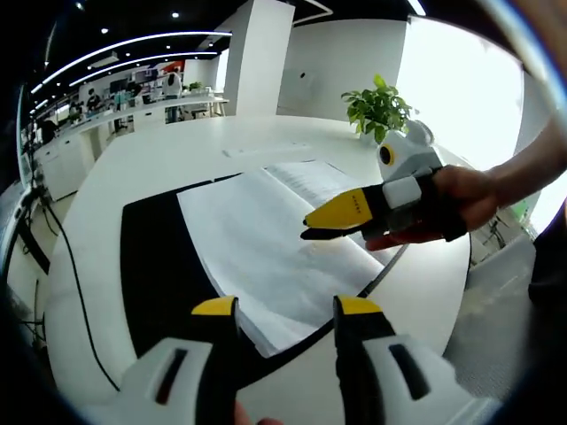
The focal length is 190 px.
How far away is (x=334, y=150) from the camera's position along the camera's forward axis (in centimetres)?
62.2

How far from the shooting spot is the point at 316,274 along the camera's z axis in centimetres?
20.4

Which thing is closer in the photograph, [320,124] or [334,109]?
[320,124]

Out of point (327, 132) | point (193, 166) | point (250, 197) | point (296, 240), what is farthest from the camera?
point (327, 132)

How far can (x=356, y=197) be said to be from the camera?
14.3 cm

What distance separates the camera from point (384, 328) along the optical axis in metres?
0.065

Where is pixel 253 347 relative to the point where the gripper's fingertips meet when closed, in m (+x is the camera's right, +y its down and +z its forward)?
(-0.032, 0.061, 0.017)

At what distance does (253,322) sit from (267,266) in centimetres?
6.9

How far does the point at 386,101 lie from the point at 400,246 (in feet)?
2.517

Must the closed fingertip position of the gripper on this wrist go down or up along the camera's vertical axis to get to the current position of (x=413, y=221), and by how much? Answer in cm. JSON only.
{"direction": "up", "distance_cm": 4.9}

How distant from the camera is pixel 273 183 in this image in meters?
0.346

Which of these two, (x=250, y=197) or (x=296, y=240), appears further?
(x=250, y=197)

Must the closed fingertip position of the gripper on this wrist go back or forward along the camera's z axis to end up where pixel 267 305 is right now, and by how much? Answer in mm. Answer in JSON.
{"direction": "forward", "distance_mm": 53}

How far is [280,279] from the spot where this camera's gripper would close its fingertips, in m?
0.081

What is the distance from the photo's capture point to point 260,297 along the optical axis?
173 mm

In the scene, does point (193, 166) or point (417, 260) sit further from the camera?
point (193, 166)

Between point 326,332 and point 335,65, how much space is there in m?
3.321

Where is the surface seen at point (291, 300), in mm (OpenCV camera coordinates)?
(6, 90, 175)

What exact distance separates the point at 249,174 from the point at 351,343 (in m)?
0.346

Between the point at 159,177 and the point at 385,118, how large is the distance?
87.9 centimetres

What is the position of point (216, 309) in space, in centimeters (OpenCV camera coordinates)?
(-3.8, 5.3, 8.7)

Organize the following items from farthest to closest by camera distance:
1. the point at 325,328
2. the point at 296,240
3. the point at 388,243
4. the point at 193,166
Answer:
1. the point at 193,166
2. the point at 296,240
3. the point at 388,243
4. the point at 325,328

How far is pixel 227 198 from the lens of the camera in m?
0.298

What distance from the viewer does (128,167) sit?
1.154 ft

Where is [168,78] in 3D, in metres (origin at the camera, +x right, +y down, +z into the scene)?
(-2.627, -3.002, 2.737)

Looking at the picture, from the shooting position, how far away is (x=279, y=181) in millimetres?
351

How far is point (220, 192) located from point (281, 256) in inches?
6.56
